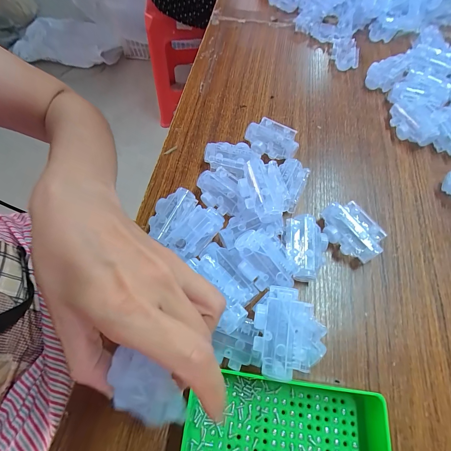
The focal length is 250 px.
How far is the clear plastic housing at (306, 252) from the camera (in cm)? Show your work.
Edge pixels: (298, 215), (315, 278)
Actual size ≈ 6.9 cm
Apparent size = √((315 - 298)² + (278 - 215)²) = 65 px
Distance from the camera = focal length · actual size / apparent size = 250 · 6.9 / 65 = 26.5 cm
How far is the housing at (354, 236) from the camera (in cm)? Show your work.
Edge pixels: (326, 206), (376, 256)
Actual size ≈ 7.7 cm
Apparent size = √((376 - 326)² + (256 - 206)²) = 71 px
Distance from the camera = focal length · actual size / apparent size = 250 · 7.7 / 71 = 27.1 cm
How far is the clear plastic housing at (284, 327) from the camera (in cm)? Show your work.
Edge pixels: (288, 287), (288, 381)
Actual size ≈ 7.6 cm
Apparent size = 381 - 287 = 94 px
Distance from the camera = focal length · actual size / apparent size = 250 · 7.6 / 94 = 20.2 cm
